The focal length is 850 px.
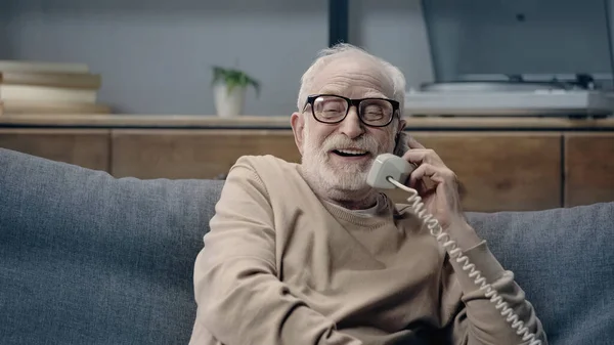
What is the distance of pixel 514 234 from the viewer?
184 centimetres

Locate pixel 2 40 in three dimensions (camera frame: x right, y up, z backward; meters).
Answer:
(-1.15, 0.50, -3.22)

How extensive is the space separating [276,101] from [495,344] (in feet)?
5.90

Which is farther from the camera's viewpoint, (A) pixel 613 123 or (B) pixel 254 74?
(B) pixel 254 74

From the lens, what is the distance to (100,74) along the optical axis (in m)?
3.18

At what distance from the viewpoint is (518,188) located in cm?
259

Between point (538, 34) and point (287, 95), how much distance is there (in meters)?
0.93

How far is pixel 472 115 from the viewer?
2682mm

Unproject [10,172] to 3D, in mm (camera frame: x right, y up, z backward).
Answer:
(-591, 0, -1696)

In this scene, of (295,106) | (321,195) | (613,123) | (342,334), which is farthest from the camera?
(295,106)

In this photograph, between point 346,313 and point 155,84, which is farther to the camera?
point 155,84

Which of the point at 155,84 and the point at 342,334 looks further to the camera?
the point at 155,84

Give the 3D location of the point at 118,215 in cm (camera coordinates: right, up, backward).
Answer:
(-39, -9, -174)

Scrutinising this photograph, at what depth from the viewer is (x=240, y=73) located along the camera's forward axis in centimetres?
293

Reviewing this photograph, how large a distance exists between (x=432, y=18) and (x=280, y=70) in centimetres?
59

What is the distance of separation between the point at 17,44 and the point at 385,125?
6.66ft

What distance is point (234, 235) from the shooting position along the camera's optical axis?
151 cm

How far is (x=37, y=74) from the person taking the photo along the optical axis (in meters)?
2.81

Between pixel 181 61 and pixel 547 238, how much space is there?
1.79 meters

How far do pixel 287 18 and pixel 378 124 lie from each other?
5.25 feet

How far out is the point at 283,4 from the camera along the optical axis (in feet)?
10.5

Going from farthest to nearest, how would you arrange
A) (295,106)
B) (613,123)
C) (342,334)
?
(295,106), (613,123), (342,334)

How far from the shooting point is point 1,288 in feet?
5.37
